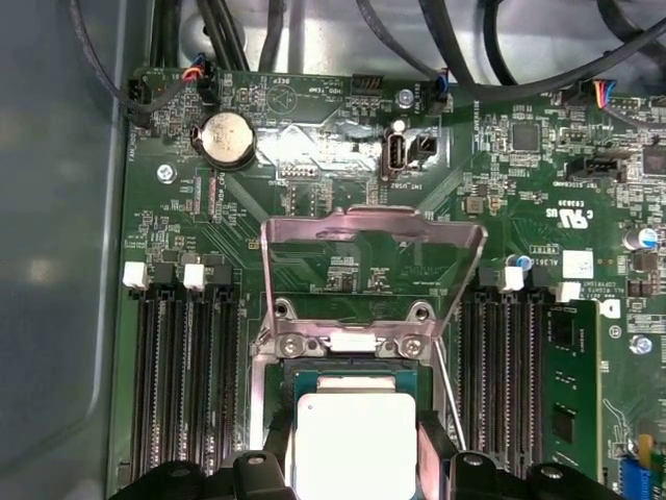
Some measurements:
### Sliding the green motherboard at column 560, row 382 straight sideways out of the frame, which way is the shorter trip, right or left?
Right.

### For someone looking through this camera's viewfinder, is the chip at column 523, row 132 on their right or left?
Right.

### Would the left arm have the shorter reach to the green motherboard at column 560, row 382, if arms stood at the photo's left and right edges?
No.

